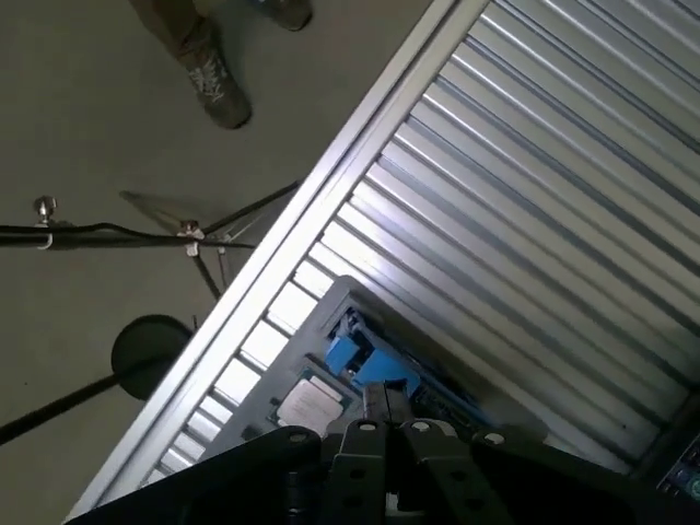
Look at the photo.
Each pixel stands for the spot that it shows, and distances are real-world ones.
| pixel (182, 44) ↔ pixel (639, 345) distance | 101 centimeters. |
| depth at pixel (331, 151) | 35 centimeters. |
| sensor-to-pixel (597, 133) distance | 35 centimeters. |
